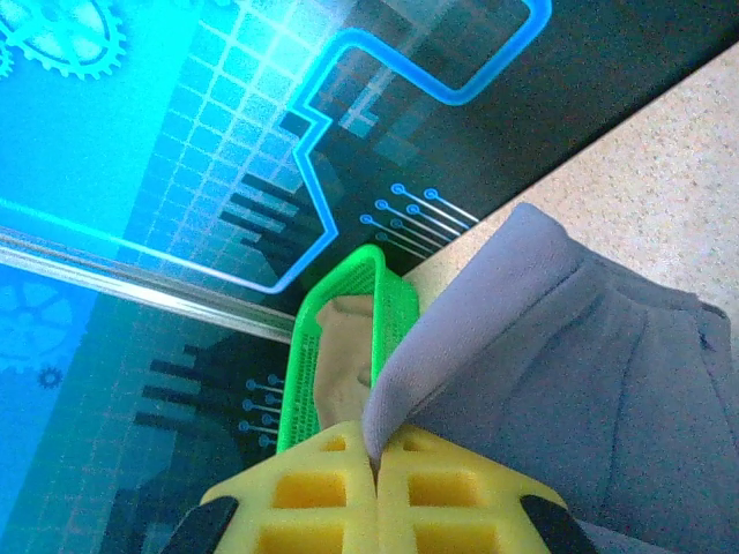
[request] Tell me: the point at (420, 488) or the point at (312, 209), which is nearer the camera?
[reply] The point at (420, 488).
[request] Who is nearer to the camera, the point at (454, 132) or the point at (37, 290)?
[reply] The point at (454, 132).
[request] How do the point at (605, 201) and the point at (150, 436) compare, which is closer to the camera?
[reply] The point at (605, 201).
